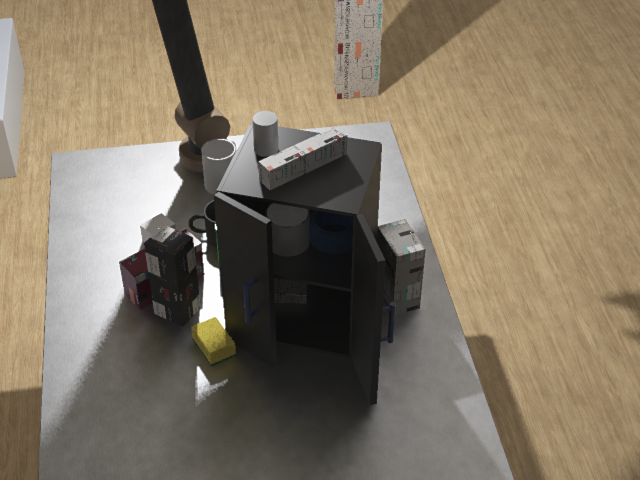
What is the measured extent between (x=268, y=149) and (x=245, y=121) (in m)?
1.77

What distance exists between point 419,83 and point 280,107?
1.731 feet

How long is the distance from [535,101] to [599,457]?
1.54 m

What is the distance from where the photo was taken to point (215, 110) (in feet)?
8.25

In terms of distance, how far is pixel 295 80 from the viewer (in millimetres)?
3924

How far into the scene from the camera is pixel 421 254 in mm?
2137

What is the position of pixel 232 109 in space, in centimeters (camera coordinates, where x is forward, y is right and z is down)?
(379.1, -31.1, -46.3)

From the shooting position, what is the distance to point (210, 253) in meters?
2.37

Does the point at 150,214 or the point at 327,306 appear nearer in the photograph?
the point at 327,306

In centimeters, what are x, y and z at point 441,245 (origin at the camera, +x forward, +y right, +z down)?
(327.3, 37.3, 1.7)

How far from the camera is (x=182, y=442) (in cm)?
199.4

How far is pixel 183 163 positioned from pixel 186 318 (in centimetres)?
51.6

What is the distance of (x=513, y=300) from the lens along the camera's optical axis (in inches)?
122.13

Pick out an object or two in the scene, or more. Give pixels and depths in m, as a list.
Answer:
- box [302,158]: 1.937 m

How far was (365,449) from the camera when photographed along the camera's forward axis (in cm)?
198.4

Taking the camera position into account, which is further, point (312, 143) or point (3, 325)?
point (3, 325)

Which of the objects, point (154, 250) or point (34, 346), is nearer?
point (154, 250)

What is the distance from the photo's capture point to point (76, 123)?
372.8 cm
